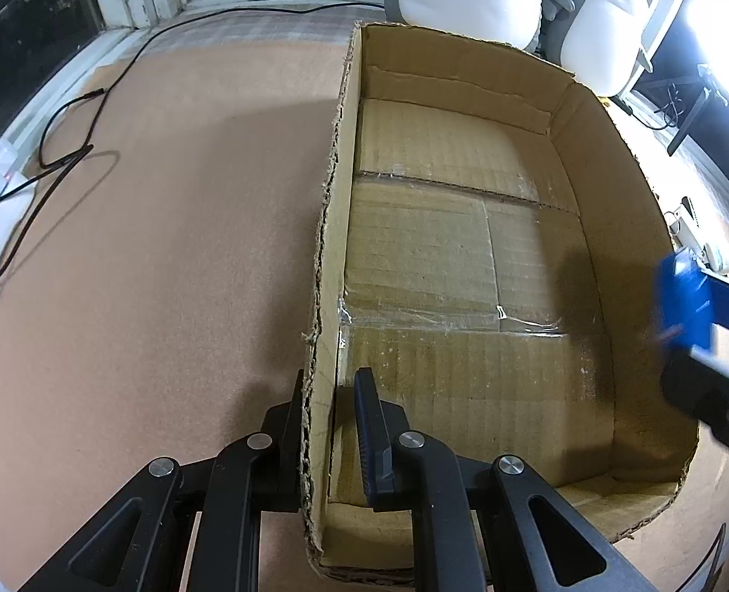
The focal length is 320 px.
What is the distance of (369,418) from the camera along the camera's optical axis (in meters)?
0.090

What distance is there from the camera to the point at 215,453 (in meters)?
0.117

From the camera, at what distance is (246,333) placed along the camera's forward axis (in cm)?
13.8

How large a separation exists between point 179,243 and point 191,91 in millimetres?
153

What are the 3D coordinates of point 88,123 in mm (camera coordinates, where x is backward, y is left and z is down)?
(-179, 241, -157)

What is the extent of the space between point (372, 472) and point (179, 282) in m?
0.128

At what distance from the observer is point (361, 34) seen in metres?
0.152

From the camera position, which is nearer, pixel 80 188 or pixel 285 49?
pixel 80 188

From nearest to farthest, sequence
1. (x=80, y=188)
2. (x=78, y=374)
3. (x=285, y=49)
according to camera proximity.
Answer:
1. (x=78, y=374)
2. (x=80, y=188)
3. (x=285, y=49)

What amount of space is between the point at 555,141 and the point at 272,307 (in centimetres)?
23.6

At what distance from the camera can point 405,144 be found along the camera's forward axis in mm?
182

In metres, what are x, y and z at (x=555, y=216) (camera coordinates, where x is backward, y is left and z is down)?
(-0.179, -0.123, -0.050)

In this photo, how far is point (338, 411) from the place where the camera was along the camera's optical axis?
126 mm

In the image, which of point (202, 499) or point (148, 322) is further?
point (148, 322)

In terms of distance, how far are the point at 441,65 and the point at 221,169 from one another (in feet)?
0.520

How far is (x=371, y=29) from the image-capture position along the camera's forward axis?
150mm

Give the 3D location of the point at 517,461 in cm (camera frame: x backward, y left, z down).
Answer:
(-6.9, -4.0, 4.2)

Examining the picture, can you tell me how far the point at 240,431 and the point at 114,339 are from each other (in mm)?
81

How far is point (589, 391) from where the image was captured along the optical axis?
0.463 ft

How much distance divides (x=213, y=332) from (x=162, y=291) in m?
0.037

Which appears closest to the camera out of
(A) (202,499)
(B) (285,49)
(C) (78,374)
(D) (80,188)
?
(A) (202,499)

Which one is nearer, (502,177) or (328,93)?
(502,177)

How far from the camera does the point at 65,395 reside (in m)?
0.111
